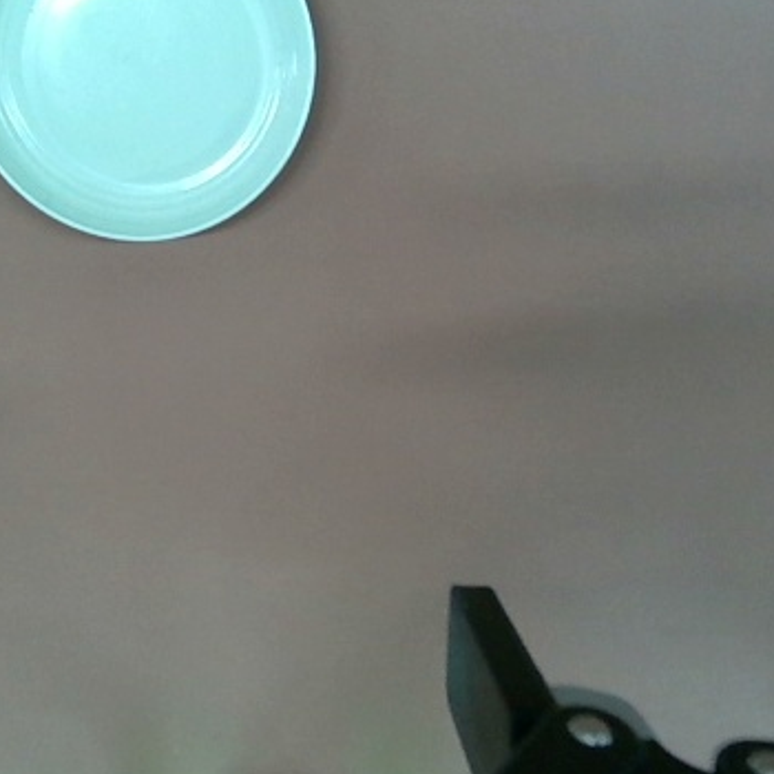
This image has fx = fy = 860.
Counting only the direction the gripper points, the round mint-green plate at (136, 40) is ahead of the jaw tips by 34.7 cm.
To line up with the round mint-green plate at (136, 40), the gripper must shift left.
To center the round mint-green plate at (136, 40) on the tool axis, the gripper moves 5.8 cm to the left and 16.5 cm up.
